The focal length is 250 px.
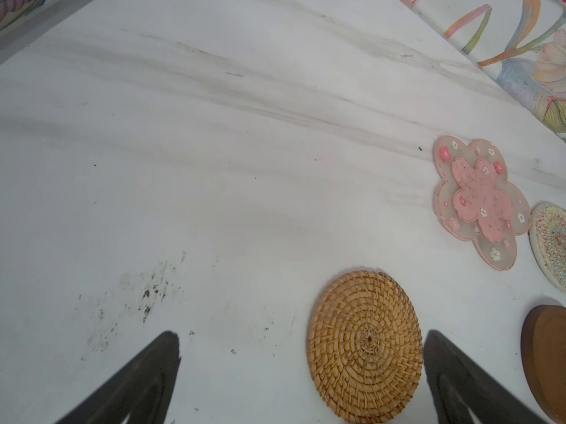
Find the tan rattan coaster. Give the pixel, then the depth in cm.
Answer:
(366,346), 20.7 cm

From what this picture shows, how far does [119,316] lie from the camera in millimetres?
175

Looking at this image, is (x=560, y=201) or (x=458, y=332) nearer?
(x=458, y=332)

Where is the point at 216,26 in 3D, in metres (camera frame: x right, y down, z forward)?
(-0.064, -0.169, 0.246)

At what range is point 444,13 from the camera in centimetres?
35.7

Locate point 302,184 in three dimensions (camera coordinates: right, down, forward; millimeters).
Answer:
(18, -23, 230)

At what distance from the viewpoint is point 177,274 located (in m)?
0.189

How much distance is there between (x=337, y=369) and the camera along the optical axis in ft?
0.647

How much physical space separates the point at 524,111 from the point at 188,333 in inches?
20.13

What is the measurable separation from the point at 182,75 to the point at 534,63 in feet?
1.611

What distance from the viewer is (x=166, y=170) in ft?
0.666

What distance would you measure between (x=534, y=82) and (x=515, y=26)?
9.4cm

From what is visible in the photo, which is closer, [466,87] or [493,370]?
[493,370]

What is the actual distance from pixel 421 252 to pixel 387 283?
5.5 centimetres

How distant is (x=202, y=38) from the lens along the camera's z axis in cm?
23.9

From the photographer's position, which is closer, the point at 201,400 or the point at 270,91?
the point at 201,400

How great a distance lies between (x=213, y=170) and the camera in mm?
212

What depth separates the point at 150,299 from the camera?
181 millimetres
